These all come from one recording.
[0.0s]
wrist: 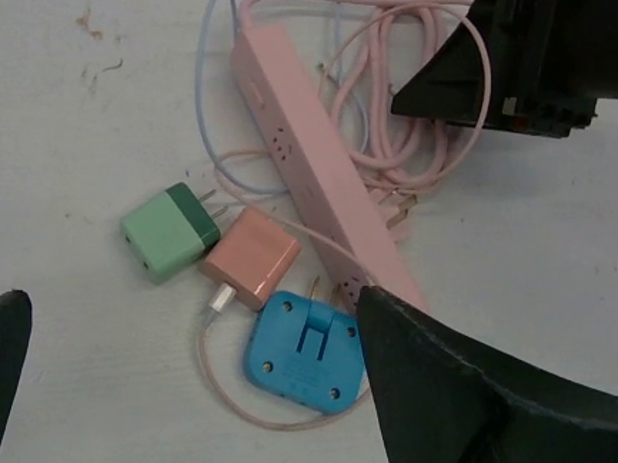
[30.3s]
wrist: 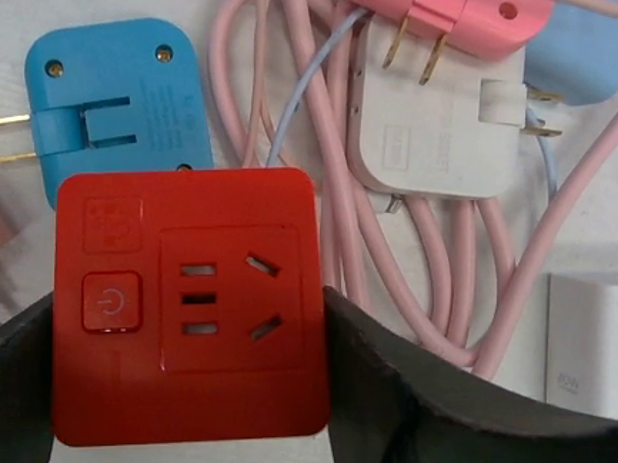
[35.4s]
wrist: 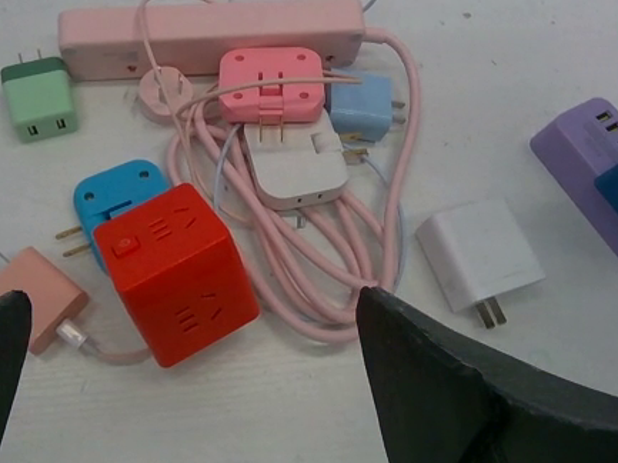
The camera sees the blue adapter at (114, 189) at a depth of 33.6 cm.
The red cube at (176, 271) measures 5.8 cm across.
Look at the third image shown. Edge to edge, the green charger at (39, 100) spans 4.0 cm.
